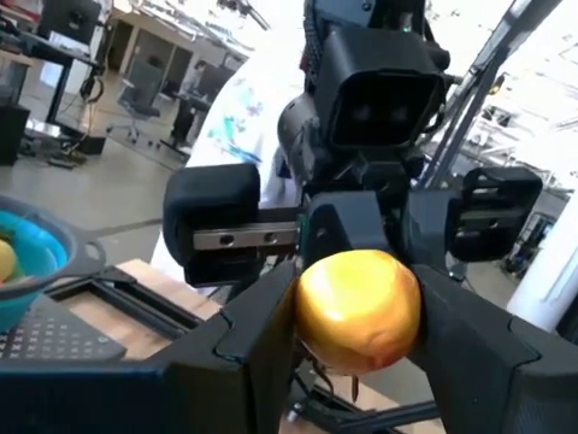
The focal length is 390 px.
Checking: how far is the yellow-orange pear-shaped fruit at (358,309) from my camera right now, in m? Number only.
0.08
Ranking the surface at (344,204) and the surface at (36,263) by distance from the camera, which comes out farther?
surface at (36,263)
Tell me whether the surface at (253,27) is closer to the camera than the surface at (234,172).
No
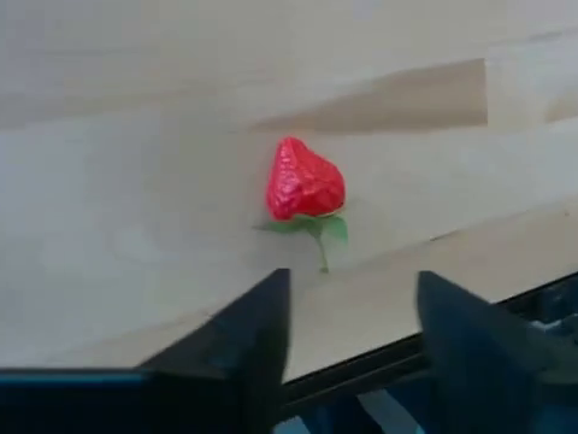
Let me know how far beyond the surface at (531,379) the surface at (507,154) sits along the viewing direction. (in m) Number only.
0.14
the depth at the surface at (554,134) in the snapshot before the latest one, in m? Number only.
4.80
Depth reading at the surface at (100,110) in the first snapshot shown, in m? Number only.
5.00
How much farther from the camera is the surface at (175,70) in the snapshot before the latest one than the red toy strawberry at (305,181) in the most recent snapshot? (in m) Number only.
5.23
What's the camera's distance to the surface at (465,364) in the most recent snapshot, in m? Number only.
0.07
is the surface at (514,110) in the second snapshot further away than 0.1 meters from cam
Yes
